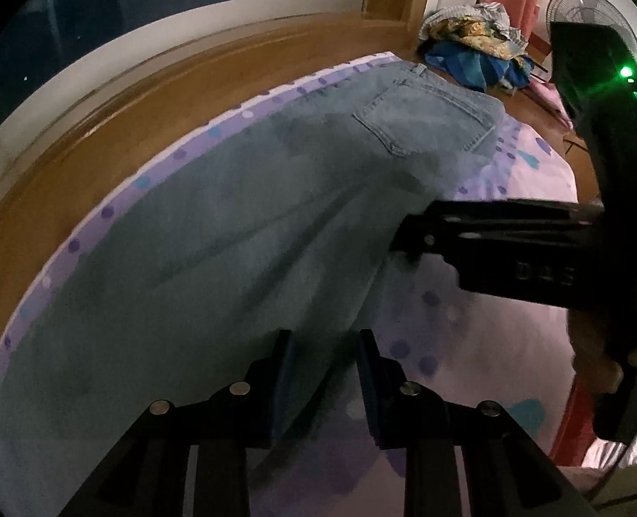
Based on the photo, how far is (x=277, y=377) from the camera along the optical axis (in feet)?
0.28

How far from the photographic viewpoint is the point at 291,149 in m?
0.21

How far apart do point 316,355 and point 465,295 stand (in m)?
0.12

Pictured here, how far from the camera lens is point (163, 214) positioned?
177 millimetres

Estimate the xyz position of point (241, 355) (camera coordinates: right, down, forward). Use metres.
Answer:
(-0.044, 0.054, 0.140)

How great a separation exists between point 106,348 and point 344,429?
0.16 metres

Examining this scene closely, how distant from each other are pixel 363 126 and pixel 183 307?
215 millimetres

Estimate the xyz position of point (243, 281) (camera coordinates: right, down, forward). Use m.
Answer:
(-0.045, 0.014, 0.157)

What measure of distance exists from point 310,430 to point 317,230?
0.399ft

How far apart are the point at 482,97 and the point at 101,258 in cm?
46.0

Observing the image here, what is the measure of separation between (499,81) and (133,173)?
69.8 centimetres

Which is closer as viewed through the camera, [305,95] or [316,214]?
[316,214]

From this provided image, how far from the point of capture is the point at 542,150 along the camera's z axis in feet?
0.98

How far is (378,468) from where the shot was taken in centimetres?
11.8

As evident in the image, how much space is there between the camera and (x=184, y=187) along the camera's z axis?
189 millimetres

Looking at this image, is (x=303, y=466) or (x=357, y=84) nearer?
(x=303, y=466)

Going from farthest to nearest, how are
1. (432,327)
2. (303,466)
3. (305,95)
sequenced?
(305,95) → (432,327) → (303,466)

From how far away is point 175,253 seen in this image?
16.4cm

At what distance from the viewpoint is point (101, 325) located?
0.14 meters

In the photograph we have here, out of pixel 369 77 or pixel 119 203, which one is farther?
pixel 369 77

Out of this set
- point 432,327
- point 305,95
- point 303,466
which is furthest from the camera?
point 305,95

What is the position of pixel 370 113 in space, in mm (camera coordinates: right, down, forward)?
(51, -147, 243)

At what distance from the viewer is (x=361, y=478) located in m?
0.12
